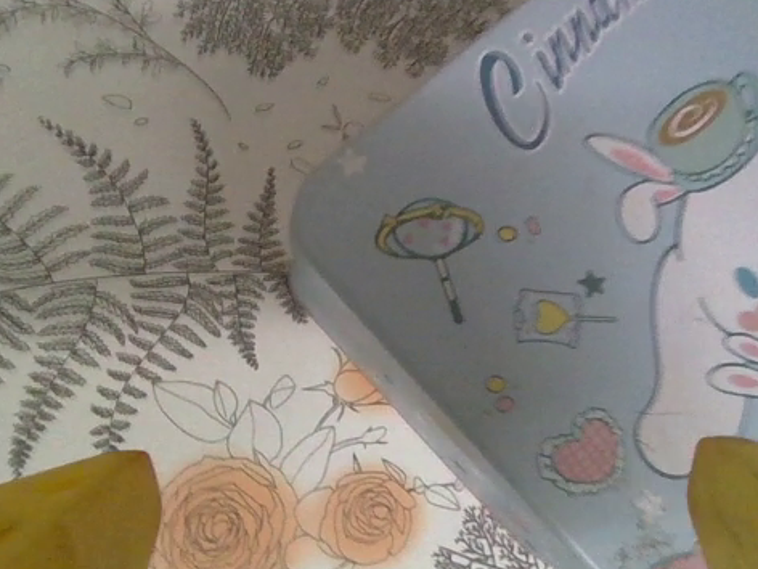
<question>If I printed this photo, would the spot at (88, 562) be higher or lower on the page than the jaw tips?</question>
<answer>lower</answer>
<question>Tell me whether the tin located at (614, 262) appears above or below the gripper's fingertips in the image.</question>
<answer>above</answer>
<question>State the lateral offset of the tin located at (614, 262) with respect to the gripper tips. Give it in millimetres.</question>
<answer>right by 42 millimetres</answer>
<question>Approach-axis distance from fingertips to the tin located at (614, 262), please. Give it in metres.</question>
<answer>0.050 metres</answer>
